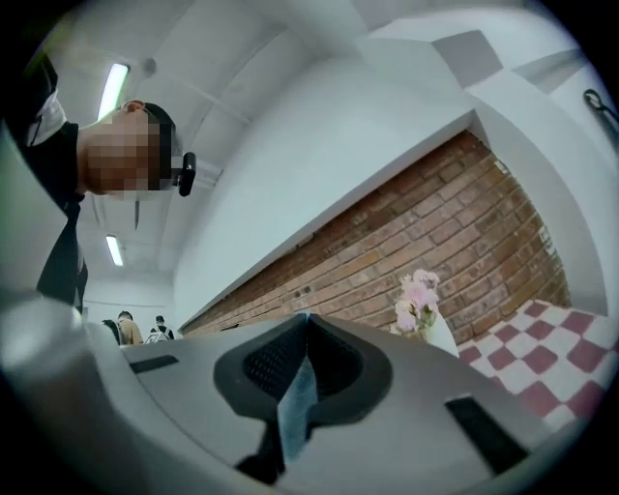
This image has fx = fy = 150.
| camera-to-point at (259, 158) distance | 38.1 inches |
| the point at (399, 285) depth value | 19.2 inches |
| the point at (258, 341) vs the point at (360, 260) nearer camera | the point at (258, 341) |
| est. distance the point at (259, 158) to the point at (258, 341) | 46.9 inches |
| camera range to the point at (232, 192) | 45.1 inches |
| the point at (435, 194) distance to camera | 17.6 inches |
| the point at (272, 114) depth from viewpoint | 40.6 inches |
